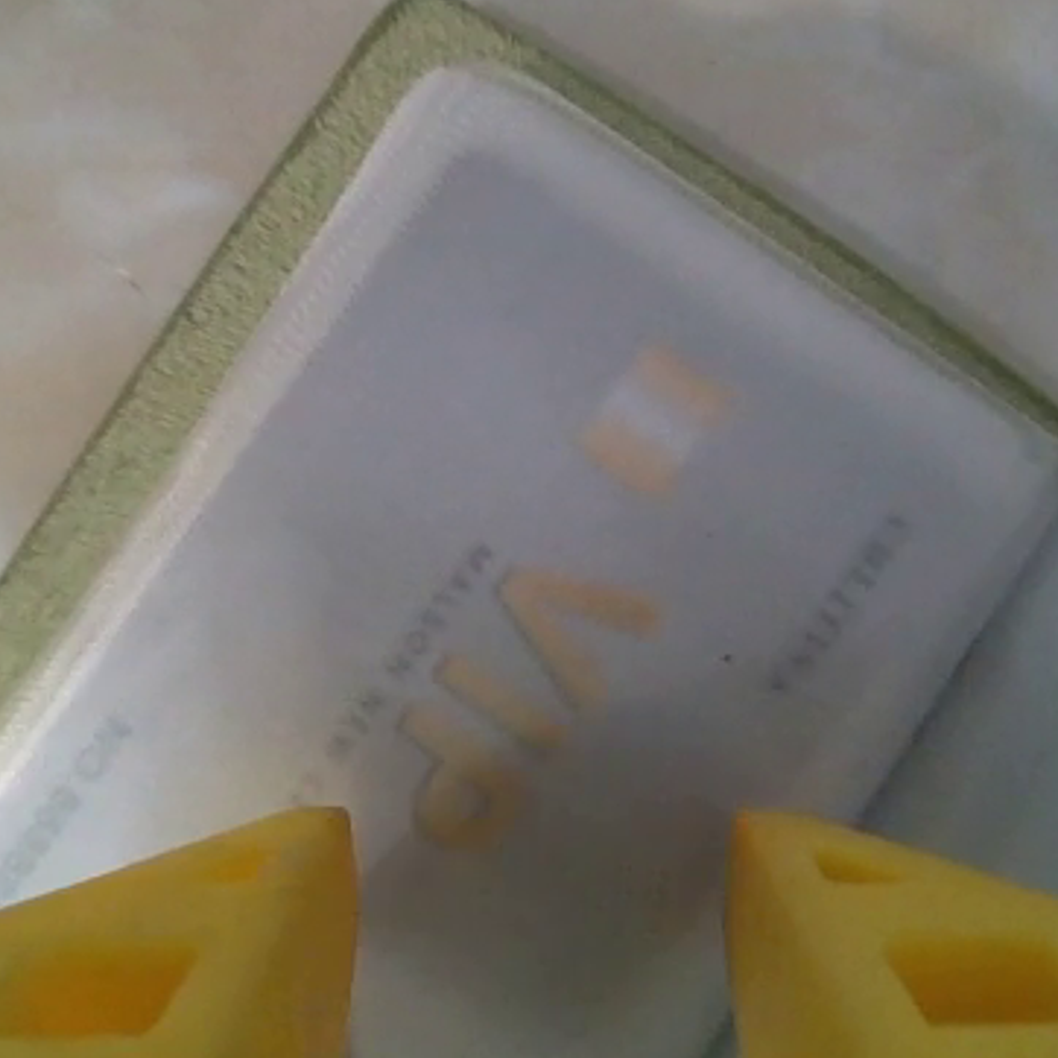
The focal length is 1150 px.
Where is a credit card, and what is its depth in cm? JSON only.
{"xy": [568, 568], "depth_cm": 9.6}
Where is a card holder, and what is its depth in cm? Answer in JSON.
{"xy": [71, 568], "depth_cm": 10.6}
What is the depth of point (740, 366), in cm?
9.7
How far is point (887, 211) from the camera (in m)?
0.108
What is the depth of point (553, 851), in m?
0.096
